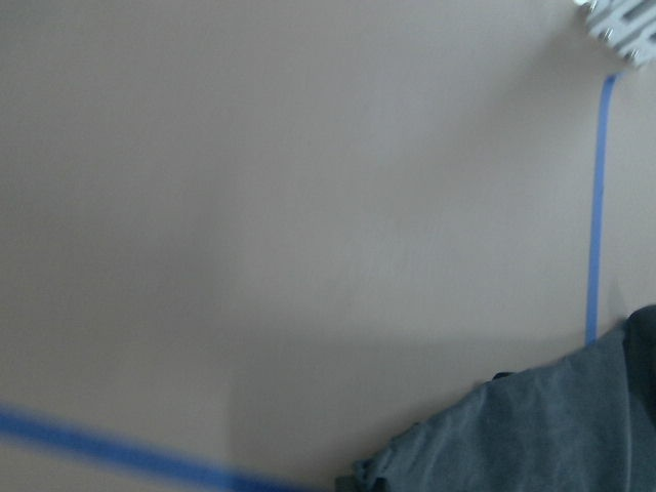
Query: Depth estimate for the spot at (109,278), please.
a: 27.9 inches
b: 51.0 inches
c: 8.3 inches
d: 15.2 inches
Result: c
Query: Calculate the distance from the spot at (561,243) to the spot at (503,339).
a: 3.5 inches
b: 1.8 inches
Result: a
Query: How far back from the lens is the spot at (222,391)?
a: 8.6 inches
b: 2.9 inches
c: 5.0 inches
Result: a
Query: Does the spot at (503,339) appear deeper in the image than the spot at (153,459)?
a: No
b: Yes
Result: b
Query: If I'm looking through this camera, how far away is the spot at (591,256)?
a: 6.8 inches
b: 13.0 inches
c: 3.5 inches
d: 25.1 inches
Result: b
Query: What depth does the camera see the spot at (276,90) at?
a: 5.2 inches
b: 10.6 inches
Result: b
